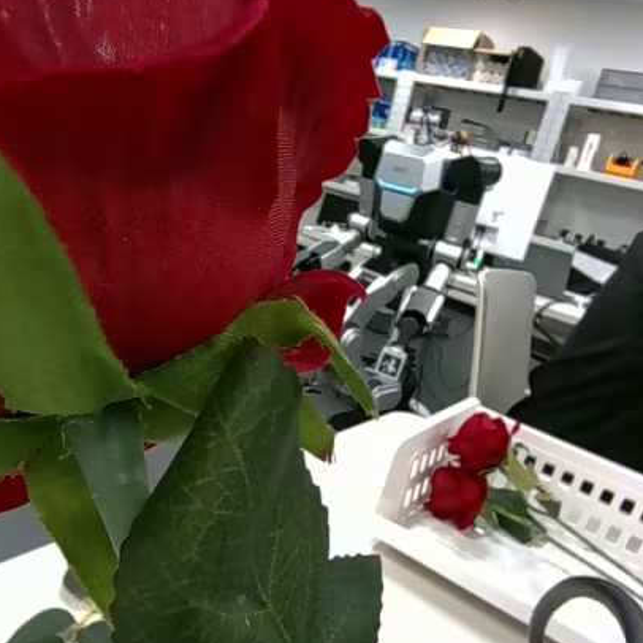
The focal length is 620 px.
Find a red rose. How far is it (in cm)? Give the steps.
Location: (458, 496)
Edge pixels: (431, 482), (480, 507)
Size in the image = √((480 - 431)² + (507 - 482)²) = 55 px
True size ≈ 6.3 cm
Distance = focal length × true size / size in the image = 620 × 6.3 / 55 = 71.0 cm
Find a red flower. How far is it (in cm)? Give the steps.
Location: (479, 444)
Edge pixels: (469, 467), (491, 417)
Size in the image = √((491 - 469)² + (467 - 417)²) = 55 px
True size ≈ 6.5 cm
Distance = focal length × true size / size in the image = 620 × 6.5 / 55 = 73.3 cm
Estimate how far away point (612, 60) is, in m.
4.38
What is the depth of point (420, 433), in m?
0.71
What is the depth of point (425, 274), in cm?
219.6
